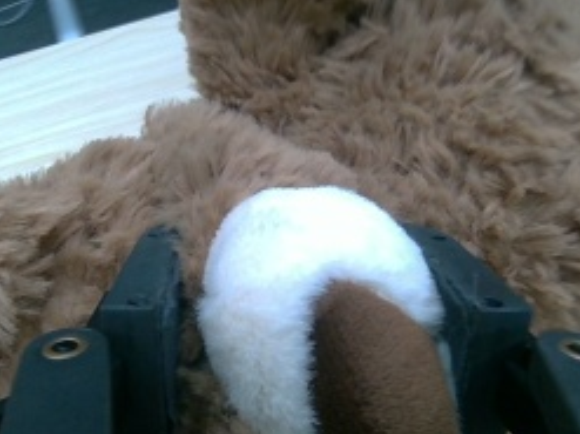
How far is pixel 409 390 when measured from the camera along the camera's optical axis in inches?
3.02

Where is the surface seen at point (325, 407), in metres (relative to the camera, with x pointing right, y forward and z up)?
(0.005, 0.081, -0.030)

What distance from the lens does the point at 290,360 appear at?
8.5 cm

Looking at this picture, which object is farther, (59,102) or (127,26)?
(127,26)

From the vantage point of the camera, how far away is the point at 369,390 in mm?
78

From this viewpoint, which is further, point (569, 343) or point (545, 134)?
point (545, 134)

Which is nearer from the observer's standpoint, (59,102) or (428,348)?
(428,348)

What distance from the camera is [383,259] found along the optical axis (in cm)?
9.1

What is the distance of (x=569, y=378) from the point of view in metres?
0.066

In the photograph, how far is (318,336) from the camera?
8.6cm

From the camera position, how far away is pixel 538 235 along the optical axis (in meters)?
0.161

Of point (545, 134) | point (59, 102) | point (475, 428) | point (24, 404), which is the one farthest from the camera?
point (59, 102)

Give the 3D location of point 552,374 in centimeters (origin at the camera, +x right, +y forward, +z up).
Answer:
(3.4, 6.8, -2.0)

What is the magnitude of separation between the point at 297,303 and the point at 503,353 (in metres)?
0.033

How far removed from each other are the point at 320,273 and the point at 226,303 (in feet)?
0.057

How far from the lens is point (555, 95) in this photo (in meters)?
0.169

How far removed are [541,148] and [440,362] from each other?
0.108 metres

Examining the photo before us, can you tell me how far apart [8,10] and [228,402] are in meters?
1.969

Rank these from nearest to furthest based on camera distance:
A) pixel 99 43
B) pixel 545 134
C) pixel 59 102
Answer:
pixel 545 134 → pixel 59 102 → pixel 99 43

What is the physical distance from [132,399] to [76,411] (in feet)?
0.064

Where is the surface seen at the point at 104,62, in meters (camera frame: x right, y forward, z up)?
(-0.118, 0.318, 0.098)

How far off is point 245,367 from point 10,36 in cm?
181.6

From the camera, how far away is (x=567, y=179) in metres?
0.163
